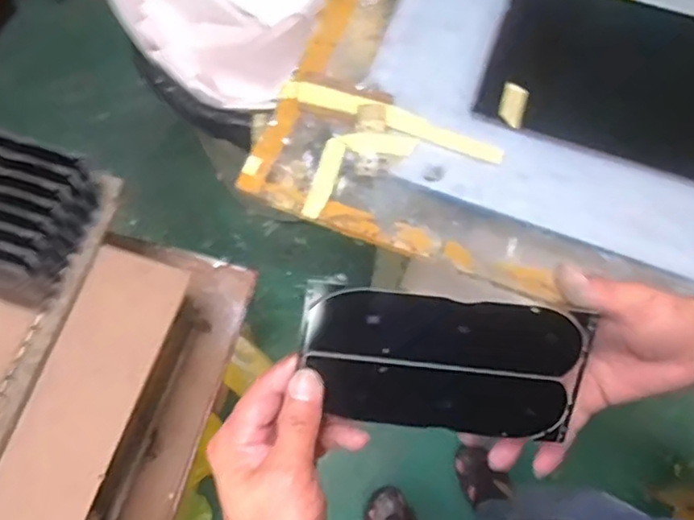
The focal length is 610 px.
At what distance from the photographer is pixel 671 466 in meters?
1.386

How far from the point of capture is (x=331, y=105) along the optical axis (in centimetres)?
65.8

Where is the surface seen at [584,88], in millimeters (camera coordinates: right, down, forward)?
(293, -211, 753)

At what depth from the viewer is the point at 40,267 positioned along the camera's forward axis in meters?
0.641

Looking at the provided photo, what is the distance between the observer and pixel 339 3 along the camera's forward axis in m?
0.703

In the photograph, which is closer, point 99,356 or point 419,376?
point 419,376

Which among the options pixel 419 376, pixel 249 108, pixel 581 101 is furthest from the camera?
pixel 249 108

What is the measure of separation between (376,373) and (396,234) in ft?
0.900

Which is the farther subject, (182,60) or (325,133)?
(182,60)

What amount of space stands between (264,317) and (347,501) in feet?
1.517

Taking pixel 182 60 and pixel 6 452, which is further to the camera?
pixel 182 60

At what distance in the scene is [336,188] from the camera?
62.8 centimetres

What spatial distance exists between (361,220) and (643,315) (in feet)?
1.038

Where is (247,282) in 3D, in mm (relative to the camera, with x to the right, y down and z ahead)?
(-156, 35, 953)

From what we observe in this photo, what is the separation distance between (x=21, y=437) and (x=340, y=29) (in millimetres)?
562

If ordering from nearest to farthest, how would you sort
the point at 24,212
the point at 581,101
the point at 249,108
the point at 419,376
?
the point at 419,376
the point at 24,212
the point at 581,101
the point at 249,108

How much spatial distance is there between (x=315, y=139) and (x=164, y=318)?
0.263 metres

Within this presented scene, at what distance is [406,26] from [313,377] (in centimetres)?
50.1

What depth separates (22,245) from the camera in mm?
627

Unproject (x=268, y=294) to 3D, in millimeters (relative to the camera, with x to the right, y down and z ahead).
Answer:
(-190, 83, 1476)

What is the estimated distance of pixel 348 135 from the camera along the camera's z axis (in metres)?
0.641

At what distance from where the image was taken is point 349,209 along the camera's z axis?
618mm

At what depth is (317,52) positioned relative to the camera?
2.252 feet
